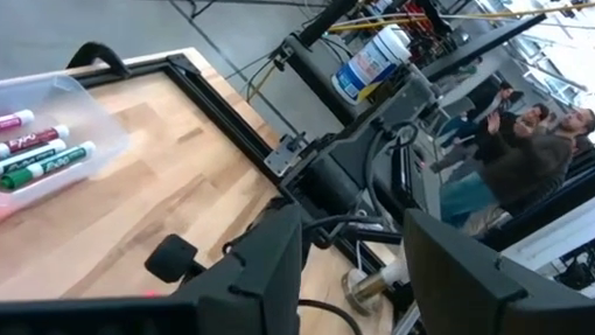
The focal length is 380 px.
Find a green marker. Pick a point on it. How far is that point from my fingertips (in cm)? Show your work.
Where the fingertips would meet: at (358, 223), depth: about 11.0 cm
Green marker: at (14, 179), depth: about 41.3 cm
Ahead = object depth - fingertip depth = 41.3 - 11.0 = 30.3 cm
Right of the fingertips: about -35.1 cm
Down from the fingertips: about 0.5 cm
Total distance = sqrt(ahead^2 + right^2 + down^2) = sqrt(30.3^2 + (-35.1)^2 + 0.5^2) = 46.4 cm
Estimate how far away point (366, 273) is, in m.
0.828
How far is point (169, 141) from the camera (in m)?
0.658
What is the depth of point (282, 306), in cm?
7.7
